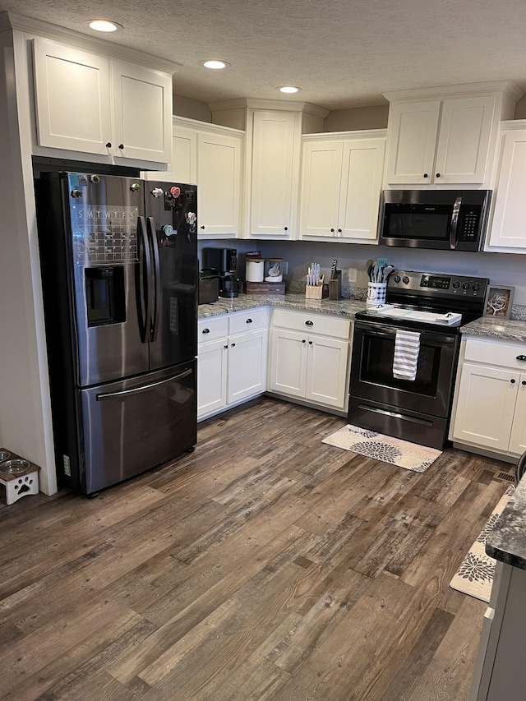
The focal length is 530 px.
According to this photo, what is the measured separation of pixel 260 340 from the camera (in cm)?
441

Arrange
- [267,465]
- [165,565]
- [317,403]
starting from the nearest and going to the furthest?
[165,565], [267,465], [317,403]

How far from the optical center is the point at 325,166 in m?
4.26

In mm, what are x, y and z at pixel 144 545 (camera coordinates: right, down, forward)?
(-590, 968, 2617)

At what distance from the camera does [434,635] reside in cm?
212

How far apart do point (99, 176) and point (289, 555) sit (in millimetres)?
2128

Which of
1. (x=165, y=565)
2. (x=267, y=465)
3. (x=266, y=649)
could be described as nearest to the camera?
(x=266, y=649)

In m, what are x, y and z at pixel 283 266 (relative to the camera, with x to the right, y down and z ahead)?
(0.19, -0.80, 5.00)

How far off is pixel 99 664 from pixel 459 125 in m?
3.68

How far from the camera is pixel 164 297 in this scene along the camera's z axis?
3150mm

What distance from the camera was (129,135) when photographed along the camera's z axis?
306cm

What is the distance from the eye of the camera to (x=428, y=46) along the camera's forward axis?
8.88ft

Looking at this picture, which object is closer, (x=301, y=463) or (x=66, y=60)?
(x=66, y=60)

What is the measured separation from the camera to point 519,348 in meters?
3.35

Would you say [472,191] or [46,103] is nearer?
[46,103]

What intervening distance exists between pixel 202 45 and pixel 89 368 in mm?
1842

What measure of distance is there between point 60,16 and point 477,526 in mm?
3306

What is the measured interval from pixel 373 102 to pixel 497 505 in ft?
10.2

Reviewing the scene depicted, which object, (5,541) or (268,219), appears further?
(268,219)

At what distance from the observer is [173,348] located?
10.8ft

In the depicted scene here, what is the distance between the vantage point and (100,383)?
291 cm

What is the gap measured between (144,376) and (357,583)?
5.32 ft

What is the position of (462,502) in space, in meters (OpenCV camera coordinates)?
(1.18, 0.90, 3.12)
